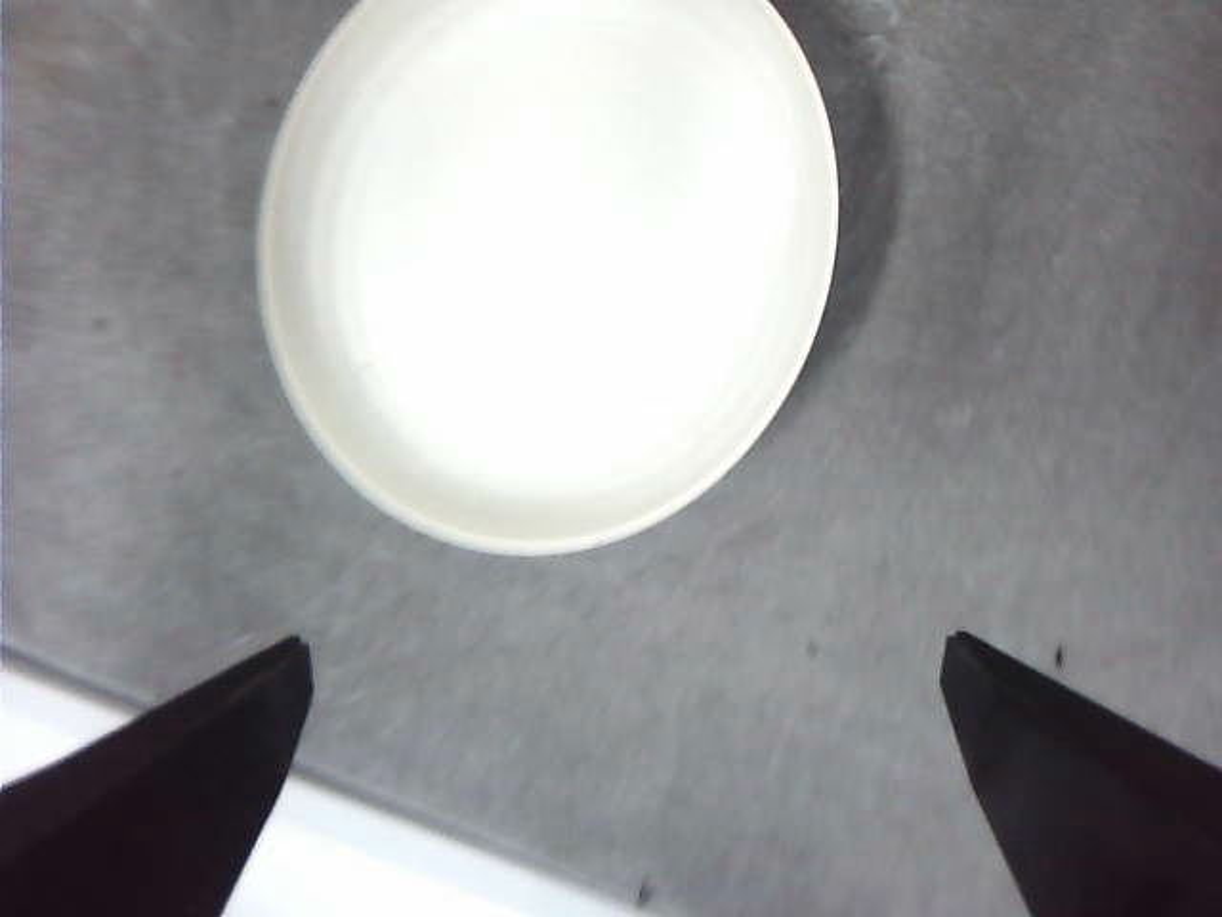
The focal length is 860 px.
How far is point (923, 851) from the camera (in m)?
0.282
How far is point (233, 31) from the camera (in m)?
0.343
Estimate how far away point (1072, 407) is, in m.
0.264
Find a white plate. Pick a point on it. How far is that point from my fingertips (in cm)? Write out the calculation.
Where the fingertips would meet: pixel (633, 662), depth: about 12.3 cm
White plate: pixel (550, 258), depth: about 30.8 cm
Forward = object depth - fingertip depth = 30.8 - 12.3 = 18.5 cm
Right of the fingertips: about -2.8 cm
Down from the fingertips: about -10.0 cm
Straight-line distance = sqrt(forward^2 + right^2 + down^2) = sqrt(18.5^2 + (-2.8)^2 + (-10.0)^2) = 21.2 cm
